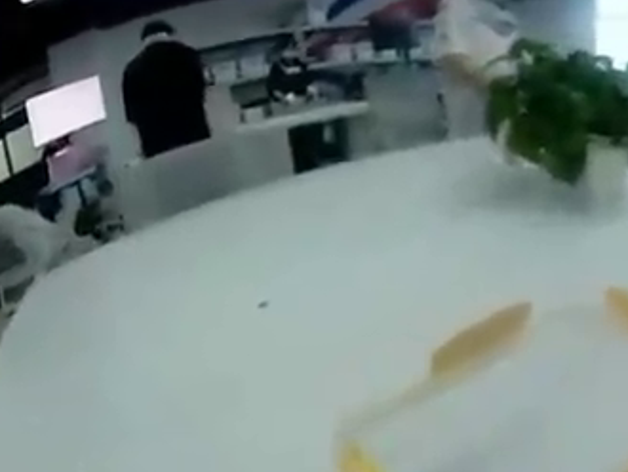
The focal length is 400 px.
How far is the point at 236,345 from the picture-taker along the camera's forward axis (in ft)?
1.36

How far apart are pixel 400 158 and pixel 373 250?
0.59 meters

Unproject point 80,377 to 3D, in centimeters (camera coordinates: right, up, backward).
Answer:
(-30.7, -15.5, -43.0)

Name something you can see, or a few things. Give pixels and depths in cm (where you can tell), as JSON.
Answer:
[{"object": "white table", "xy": [151, 410], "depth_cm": 34.8}, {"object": "clear plastic food container", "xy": [522, 419]}]

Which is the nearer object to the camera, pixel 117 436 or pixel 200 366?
pixel 117 436

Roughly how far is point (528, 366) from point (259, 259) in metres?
0.42

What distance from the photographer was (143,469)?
0.28m

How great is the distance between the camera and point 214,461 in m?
0.28

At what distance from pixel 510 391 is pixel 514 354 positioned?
1.83 inches

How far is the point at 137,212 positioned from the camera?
95.9cm

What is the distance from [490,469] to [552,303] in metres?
0.22

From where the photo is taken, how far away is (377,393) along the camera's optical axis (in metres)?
0.31

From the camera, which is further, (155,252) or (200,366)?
(155,252)

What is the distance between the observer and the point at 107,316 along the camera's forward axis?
570 mm

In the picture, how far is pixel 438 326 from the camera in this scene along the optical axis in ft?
1.21

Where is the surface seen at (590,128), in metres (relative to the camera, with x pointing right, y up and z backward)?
(0.418, 0.194, -0.517)

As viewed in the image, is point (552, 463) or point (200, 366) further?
point (200, 366)

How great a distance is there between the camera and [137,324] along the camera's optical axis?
51.6 centimetres
